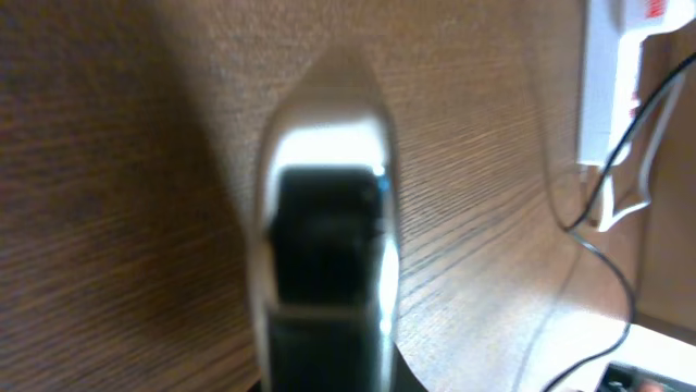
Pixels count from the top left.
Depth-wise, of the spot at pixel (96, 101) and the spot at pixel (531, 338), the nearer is the spot at pixel (96, 101).
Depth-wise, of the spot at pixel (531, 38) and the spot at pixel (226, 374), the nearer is the spot at pixel (226, 374).
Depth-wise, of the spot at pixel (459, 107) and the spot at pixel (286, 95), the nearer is the spot at pixel (286, 95).
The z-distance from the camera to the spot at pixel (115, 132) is 0.085 m.
